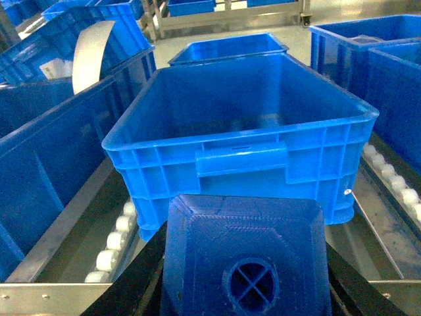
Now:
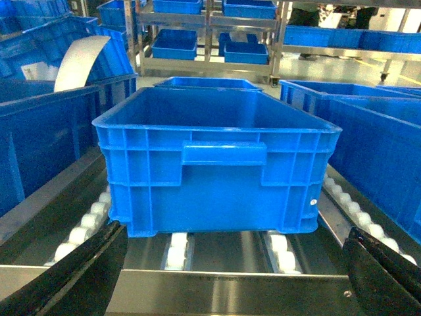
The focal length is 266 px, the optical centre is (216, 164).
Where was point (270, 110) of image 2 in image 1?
[296, 78]
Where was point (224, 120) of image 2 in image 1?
[248, 90]
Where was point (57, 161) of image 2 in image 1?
[87, 163]
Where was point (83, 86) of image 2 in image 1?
[97, 81]
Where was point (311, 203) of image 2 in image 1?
[345, 193]
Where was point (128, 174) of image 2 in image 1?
[147, 188]
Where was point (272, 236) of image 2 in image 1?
hidden
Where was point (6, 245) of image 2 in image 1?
[54, 260]
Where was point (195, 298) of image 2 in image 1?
hidden
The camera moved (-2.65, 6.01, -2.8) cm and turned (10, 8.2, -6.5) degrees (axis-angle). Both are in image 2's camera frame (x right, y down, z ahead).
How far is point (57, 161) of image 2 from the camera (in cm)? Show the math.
Same point in image 1: (87, 163)
Lens distortion: small
Corrected for the turn = (87, 163) rotated by (-10, -8.2, 6.5) degrees = (33, 193)
Disparity in y = 193 − 161 = 32 px
Pixels from centre = 193 − 164 = 29 px
Depth = (focal length × move down − pixels from centre × move ahead) ÷ disparity = (266 × 6.01 − 29 × (-2.8)) ÷ 32 = (1598.66 − (-81.2)) ÷ 32 = 1679.86 ÷ 32 = 52.5 cm
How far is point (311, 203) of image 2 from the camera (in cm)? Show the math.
Same point in image 1: (345, 193)
Lens distortion: small
Corrected for the turn = (345, 193) rotated by (-10, -8.2, 6.5) degrees = (298, 251)
Disparity in y = 251 − 203 = 48 px
Pixels from centre = 251 − 164 = 87 px
Depth = (focal length × move down − pixels from centre × move ahead) ÷ disparity = (266 × 6.01 − 87 × (-2.8)) ÷ 48 = (1598.66 − (-243.6)) ÷ 48 = 1842.26 ÷ 48 = 38.4 cm
